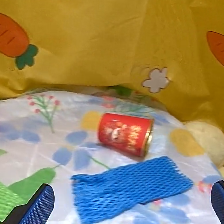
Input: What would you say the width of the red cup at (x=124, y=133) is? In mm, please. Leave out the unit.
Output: 61
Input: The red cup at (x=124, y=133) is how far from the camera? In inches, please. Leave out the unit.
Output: 11.8
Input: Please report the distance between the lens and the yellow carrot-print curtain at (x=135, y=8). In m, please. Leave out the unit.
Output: 0.297
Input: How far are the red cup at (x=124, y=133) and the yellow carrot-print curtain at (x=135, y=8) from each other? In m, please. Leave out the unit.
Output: 0.223
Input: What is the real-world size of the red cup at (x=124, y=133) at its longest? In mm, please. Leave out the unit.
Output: 87
